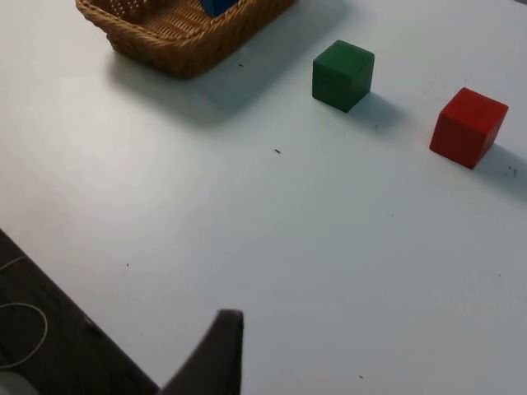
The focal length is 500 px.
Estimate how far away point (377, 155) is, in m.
0.531
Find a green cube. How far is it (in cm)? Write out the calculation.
Position in the image: (342, 75)
Edge pixels: (329, 105), (354, 45)
Apparent span = √((354 - 329)² + (105 - 45)²) = 65 px
True span ≈ 7.0 cm
Depth = focal length × true span / apparent span = 500 × 7.0 / 65 = 53.8 cm
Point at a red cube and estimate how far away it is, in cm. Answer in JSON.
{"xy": [467, 127], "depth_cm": 48.2}
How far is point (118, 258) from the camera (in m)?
0.465
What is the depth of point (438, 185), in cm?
50.2
